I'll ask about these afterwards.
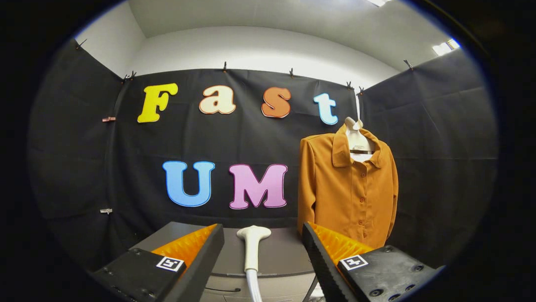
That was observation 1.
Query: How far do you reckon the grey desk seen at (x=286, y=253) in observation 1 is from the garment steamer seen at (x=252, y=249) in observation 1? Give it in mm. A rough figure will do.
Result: 113 mm
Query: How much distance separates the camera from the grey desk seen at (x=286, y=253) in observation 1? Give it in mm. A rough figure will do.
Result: 396 mm
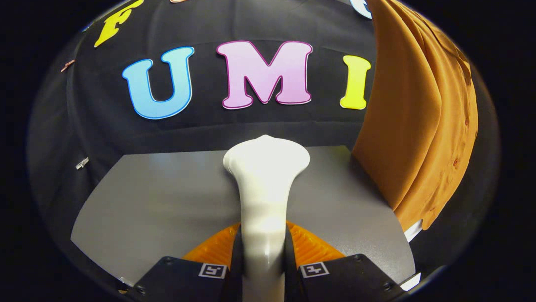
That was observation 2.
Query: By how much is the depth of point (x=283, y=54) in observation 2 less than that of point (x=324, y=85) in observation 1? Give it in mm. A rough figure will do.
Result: 744 mm
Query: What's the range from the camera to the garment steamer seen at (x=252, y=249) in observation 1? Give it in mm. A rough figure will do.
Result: 366 mm
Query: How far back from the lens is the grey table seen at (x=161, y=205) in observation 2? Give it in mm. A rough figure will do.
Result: 186 mm
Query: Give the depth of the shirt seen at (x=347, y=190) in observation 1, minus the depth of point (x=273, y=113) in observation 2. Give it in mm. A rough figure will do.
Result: -189 mm
